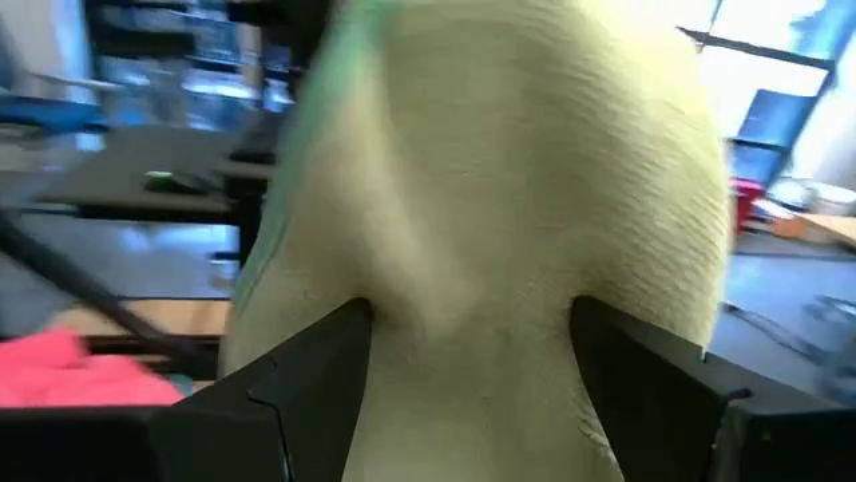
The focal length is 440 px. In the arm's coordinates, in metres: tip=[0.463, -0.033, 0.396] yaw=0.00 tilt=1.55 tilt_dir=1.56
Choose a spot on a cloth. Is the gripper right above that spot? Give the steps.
Cloth: pixel (500, 182)
Spot straight below the gripper: (478, 314)
Error right in the picture: about 0.000 m
Error up in the picture: about 0.007 m
Picture right, in the arm's axes = (cos(yaw), sin(yaw)) = (cos(0.00), sin(0.00)) = (1.000, 0.000)
Picture up, in the arm's axes = (-sin(yaw), cos(yaw)) = (0.000, 1.000)
Move = error right * picture right + error up * picture up = 0.000 * (1.000, 0.000) + 0.007 * (0.000, 1.000) = (0.000, 0.007) m
Goal = tip + move = (0.463, -0.033) + (0.000, 0.007) = (0.463, -0.026) m
Distance to move = sqrt(0.000^2 + 0.007^2) = 0.007 m
Lined up (within 0.02 m)? 0.007 < 0.02, so yes
